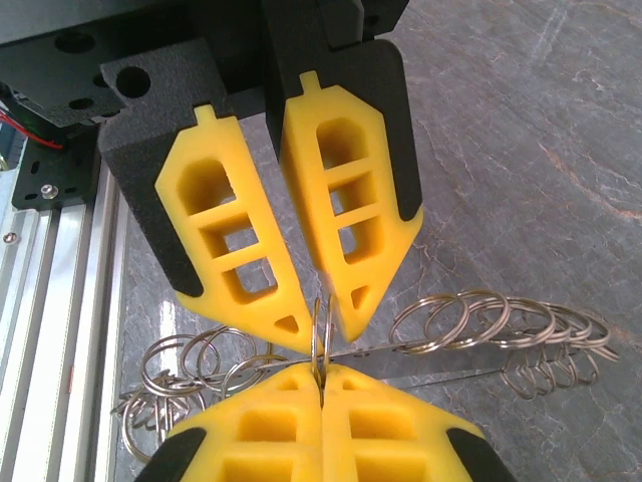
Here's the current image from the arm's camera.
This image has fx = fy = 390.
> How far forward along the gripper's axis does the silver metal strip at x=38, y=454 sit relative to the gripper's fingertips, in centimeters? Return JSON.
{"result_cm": 9.8}
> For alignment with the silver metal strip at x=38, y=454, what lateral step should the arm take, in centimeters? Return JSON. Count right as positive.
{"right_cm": -18.7}
